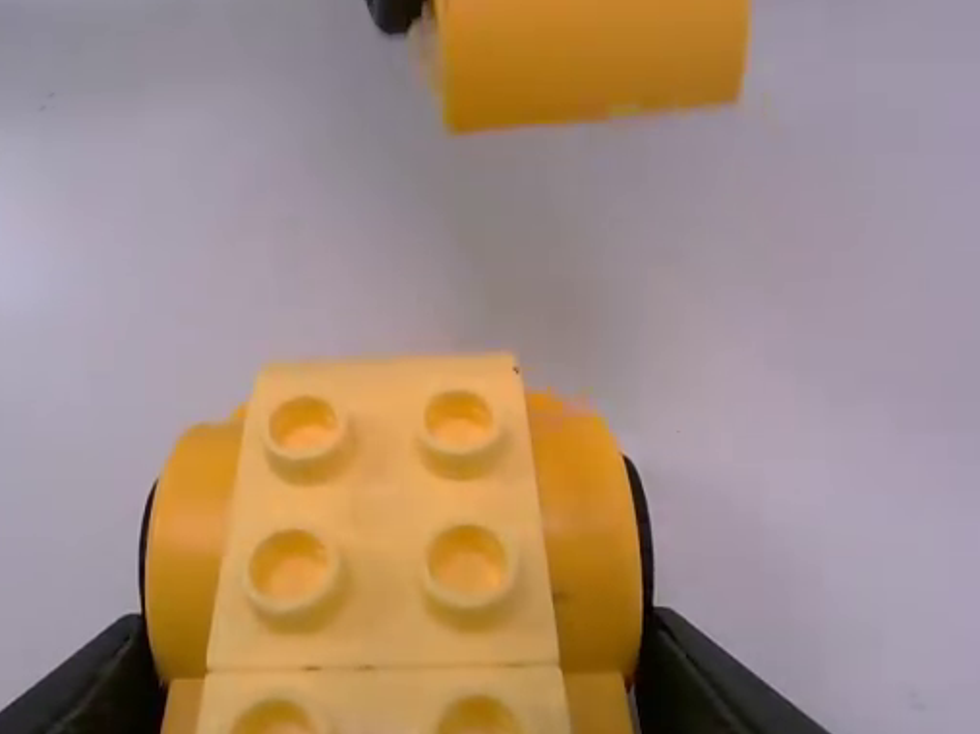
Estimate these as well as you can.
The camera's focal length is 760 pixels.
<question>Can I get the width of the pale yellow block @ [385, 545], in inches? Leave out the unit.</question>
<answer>1.2</answer>
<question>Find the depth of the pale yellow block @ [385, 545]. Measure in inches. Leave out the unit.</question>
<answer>2.9</answer>
